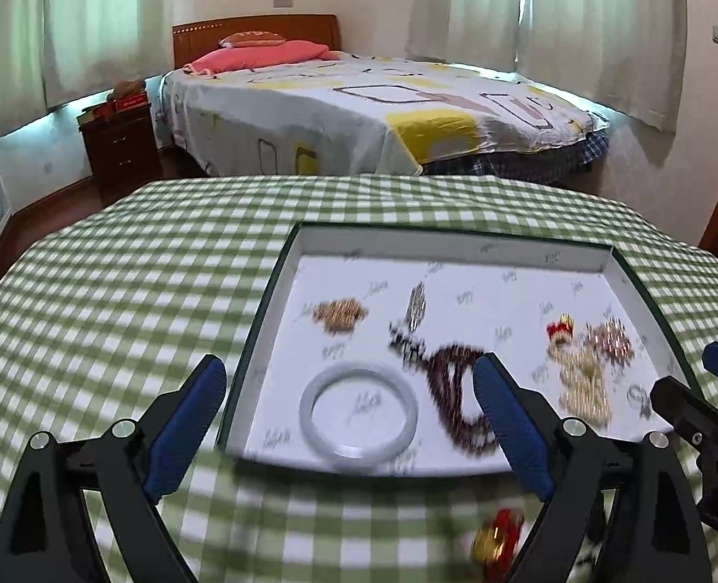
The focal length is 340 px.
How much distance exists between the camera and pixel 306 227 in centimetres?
28.9

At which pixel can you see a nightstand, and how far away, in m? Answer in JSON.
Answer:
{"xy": [121, 146], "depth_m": 1.424}

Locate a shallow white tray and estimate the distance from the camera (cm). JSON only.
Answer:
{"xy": [460, 244], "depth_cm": 28.9}

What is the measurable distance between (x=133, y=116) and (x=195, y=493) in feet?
6.563

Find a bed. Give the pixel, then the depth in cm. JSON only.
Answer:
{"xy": [378, 119], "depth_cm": 46.9}

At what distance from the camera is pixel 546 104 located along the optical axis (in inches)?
39.34

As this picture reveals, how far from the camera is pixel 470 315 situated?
0.251 metres

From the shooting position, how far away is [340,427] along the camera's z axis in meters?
0.183

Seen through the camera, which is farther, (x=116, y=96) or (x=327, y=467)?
(x=116, y=96)

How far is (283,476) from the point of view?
0.160 m

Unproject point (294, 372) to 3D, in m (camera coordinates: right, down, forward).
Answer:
(-0.041, 0.053, 0.210)

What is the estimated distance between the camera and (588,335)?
0.760 feet

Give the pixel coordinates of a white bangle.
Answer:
(359,416)

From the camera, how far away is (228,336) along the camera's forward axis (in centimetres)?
23.2

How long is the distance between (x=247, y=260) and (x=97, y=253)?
7.87 inches

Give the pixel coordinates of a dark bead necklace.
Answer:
(454, 397)

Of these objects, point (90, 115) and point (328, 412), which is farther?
point (90, 115)

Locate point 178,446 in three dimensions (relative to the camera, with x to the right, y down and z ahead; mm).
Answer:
(-47, 42, 73)

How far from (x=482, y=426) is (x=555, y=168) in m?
1.079

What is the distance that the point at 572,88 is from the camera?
112.1 centimetres

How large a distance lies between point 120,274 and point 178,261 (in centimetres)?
6.7

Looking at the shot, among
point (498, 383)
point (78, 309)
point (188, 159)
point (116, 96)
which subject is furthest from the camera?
point (188, 159)
